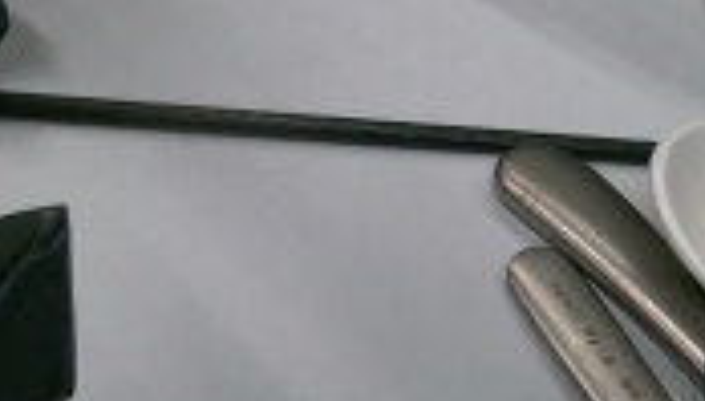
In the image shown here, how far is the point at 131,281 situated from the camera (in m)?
0.16

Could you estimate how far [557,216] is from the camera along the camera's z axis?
0.536 ft

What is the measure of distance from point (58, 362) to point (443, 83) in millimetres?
124

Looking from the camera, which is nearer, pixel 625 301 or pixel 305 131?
pixel 625 301

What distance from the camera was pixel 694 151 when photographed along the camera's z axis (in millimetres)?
154

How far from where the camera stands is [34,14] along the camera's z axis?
0.21 m

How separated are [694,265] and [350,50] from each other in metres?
0.09

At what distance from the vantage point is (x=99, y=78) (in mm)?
199

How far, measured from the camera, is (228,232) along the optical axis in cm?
16.9

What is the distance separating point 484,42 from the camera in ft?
0.67

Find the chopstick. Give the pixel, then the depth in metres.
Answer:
(257, 119), 0.186 metres

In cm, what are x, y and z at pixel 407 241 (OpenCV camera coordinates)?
(1.0, 0.8, 16.6)

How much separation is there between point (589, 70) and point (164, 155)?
0.308 feet

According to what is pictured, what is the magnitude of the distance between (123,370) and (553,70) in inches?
4.39

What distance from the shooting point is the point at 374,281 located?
160mm

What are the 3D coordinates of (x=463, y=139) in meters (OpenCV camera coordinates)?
(0.022, -0.012, 0.181)

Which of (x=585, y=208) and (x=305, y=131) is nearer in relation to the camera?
(x=585, y=208)

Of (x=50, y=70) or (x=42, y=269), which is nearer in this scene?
(x=42, y=269)
